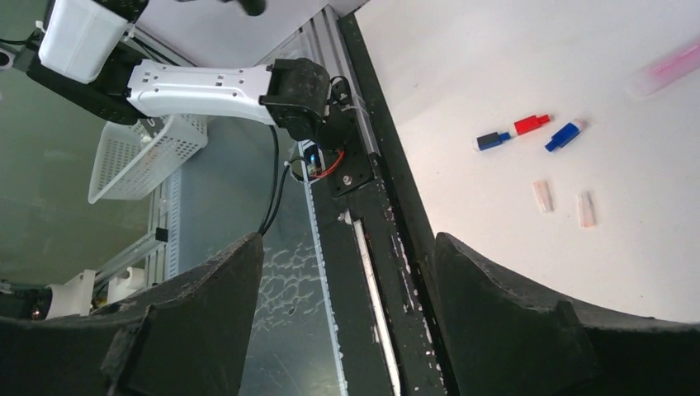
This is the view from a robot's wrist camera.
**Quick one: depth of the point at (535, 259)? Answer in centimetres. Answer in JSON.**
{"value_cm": 35.0}

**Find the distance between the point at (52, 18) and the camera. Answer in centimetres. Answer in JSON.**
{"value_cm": 34.2}

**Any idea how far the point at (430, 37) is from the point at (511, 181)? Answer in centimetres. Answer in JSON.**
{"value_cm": 25.9}

